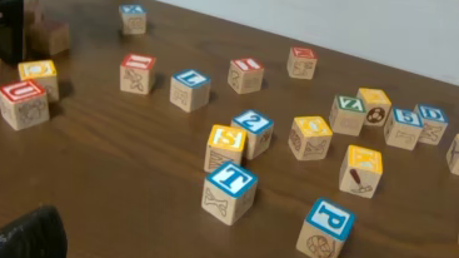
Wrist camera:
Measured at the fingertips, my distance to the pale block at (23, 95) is 32.6 centimetres.
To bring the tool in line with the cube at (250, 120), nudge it left.
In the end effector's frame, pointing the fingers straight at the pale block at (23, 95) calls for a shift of 20.9 centimetres left and 7.5 centimetres down.
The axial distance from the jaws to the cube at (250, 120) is 25.6 centimetres.
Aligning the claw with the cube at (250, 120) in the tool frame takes 1.5 centimetres left and 10.7 centimetres down.
